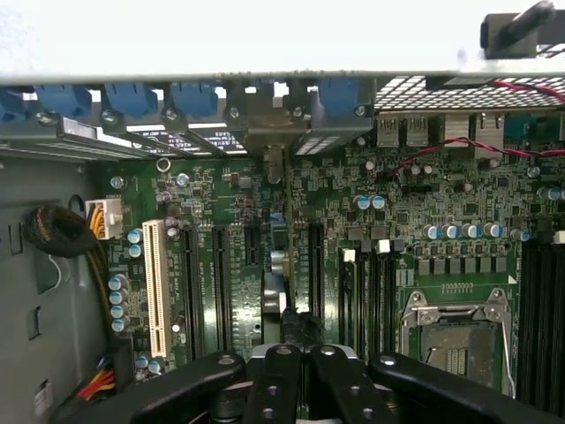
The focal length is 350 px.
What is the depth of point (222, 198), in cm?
22.3
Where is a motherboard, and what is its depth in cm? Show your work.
Location: (403, 256)
Edge pixels: (105, 242), (522, 259)
Span in pixels = √((522 - 105)² + (259 - 242)²) = 417 px
True span ≈ 27.6 cm
Distance = focal length · true span / span in pixels = 350 · 27.6 / 417 = 23.2 cm
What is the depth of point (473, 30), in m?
0.073
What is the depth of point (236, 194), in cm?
22.3
